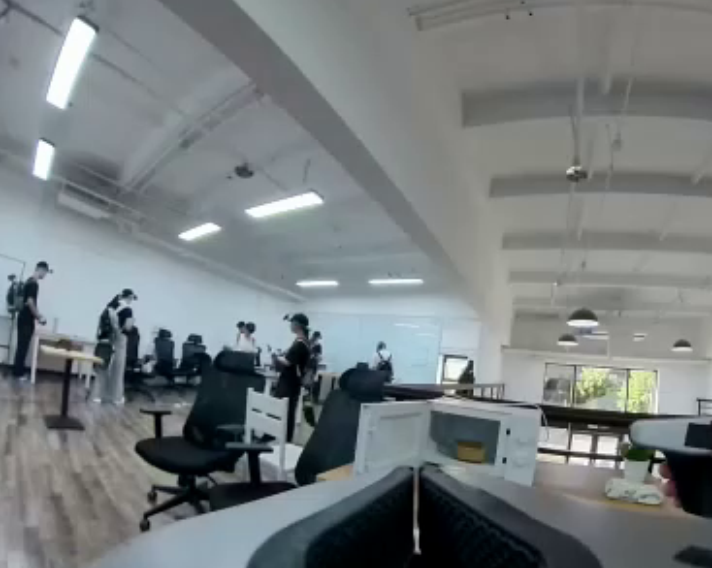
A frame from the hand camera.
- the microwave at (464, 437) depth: 1.01 metres
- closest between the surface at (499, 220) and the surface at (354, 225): the surface at (499, 220)
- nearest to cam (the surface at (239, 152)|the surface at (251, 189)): the surface at (239, 152)
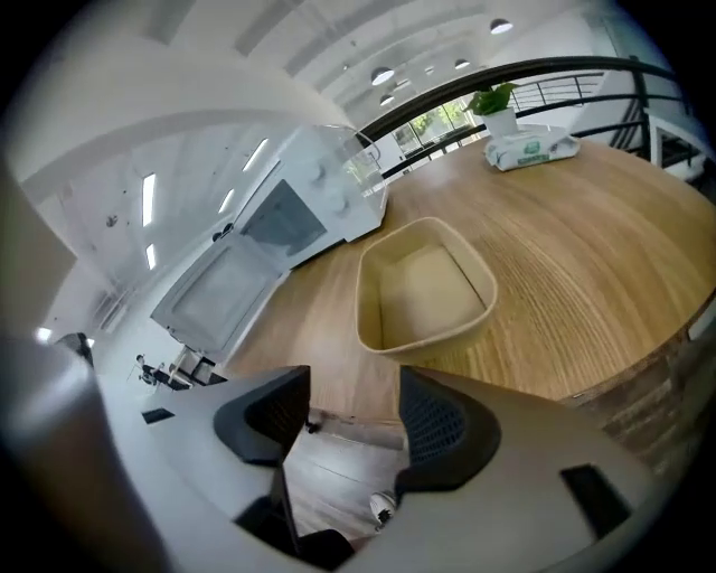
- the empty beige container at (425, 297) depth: 0.18 metres
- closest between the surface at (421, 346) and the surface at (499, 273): the surface at (421, 346)
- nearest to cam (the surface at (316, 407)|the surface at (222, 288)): the surface at (316, 407)
